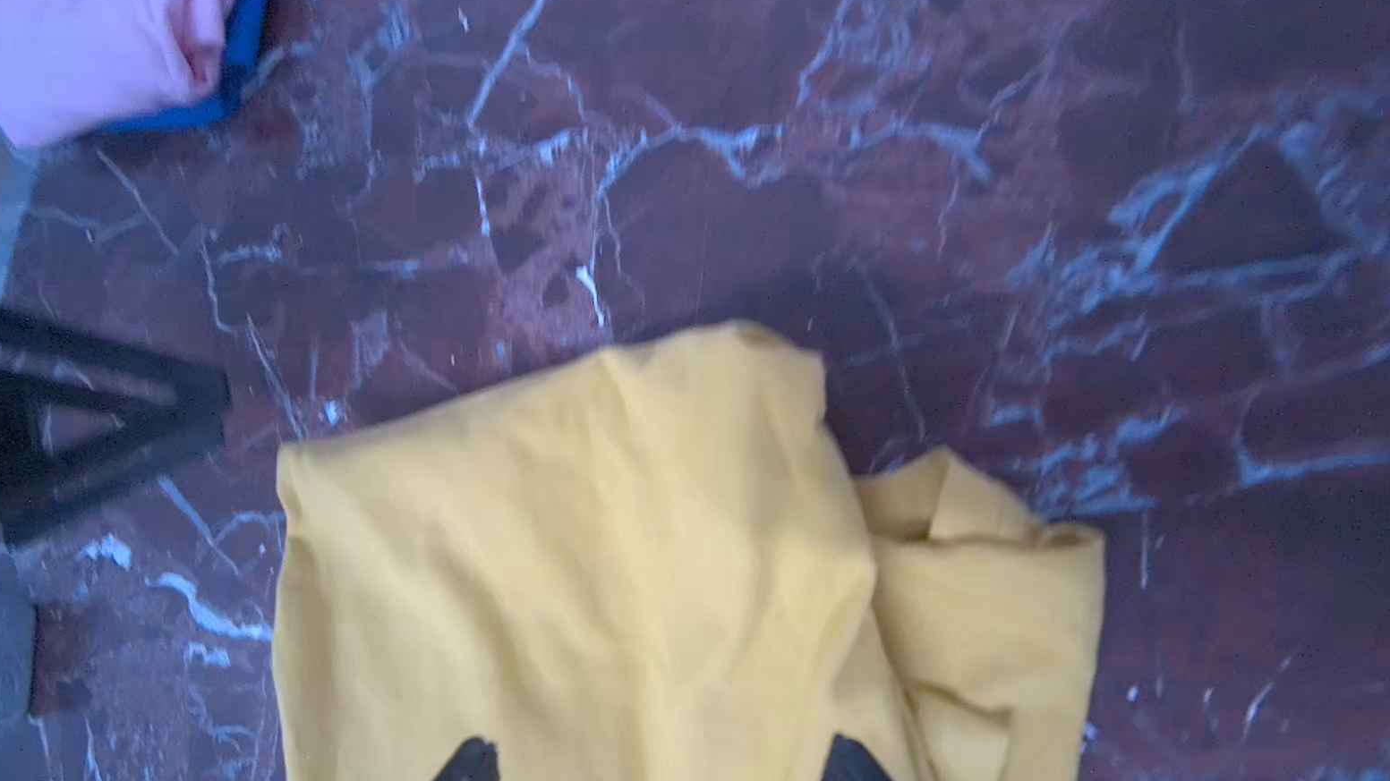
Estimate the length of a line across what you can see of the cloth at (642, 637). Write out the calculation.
Real size: about 28.0 cm
Edge pixels: (275, 636), (1096, 639)
Size in the image = sqrt((1096 - 275)^2 + (639 - 636)^2) = 821 px
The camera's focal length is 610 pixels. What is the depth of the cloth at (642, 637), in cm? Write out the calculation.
Distance from the camera = focal length * real size / size in the image = 610 * 28.0 / 821 = 20.8 cm
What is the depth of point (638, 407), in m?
0.21
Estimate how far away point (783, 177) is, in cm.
23.9
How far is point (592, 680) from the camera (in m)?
0.21
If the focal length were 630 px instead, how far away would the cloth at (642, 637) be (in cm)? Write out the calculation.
Distance from the camera = focal length * real size / size in the image = 630 * 28.0 / 821 = 21.5 cm
